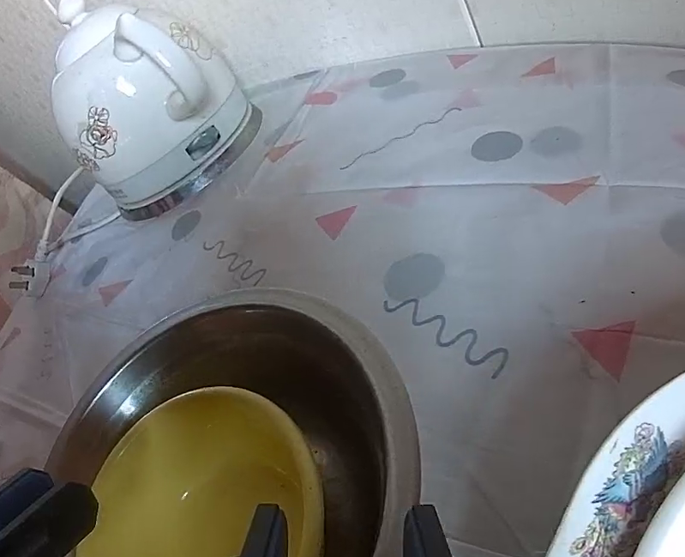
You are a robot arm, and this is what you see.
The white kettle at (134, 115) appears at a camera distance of 366 millimeters.
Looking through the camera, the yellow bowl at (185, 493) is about 194 millimeters away.
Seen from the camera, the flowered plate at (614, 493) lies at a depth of 121 millimeters.
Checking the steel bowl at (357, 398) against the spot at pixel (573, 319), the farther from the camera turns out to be the spot at pixel (573, 319).
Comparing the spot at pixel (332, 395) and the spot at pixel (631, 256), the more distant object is the spot at pixel (631, 256).
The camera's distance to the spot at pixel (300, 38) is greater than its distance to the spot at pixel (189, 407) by 254 millimeters.
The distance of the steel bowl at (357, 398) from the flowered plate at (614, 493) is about 86 millimeters.
